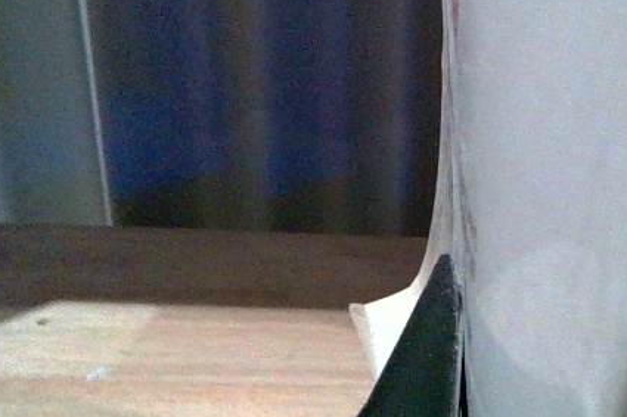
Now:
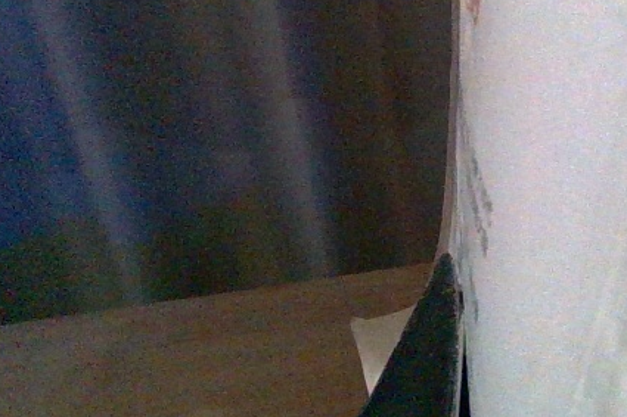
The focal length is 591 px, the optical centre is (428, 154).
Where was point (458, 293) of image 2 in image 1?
on the gripper
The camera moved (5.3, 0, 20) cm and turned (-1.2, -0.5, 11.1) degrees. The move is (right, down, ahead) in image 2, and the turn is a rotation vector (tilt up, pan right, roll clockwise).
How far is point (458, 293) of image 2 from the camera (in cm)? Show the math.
Match in image 1: it moves with the camera, so can't triangulate
Depth by eye ≈ 8.0 cm
